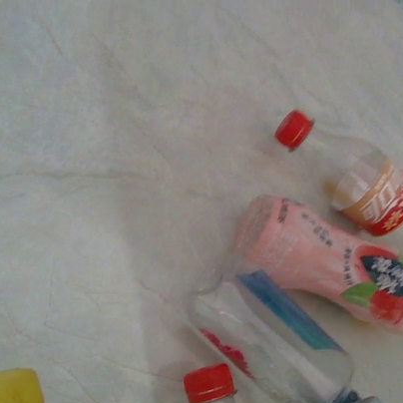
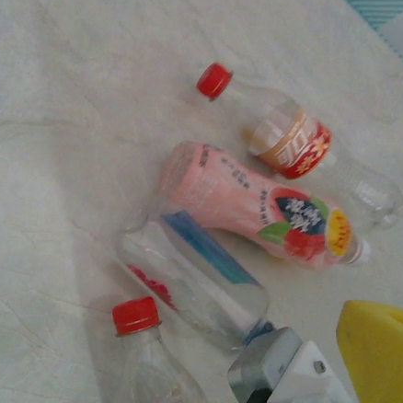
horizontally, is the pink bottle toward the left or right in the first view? Right
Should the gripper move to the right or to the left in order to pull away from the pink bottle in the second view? Left
